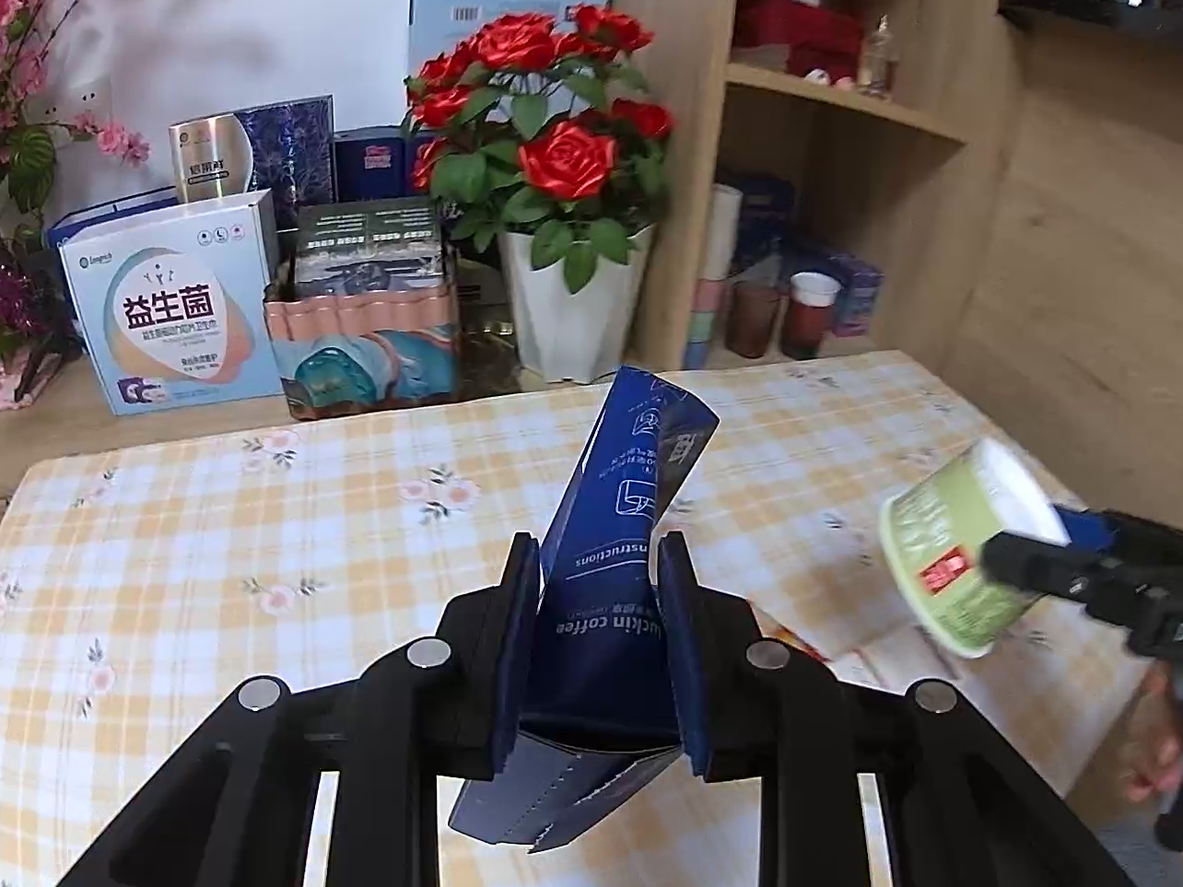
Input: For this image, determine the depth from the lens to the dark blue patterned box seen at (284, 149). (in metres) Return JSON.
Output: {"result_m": 0.555}
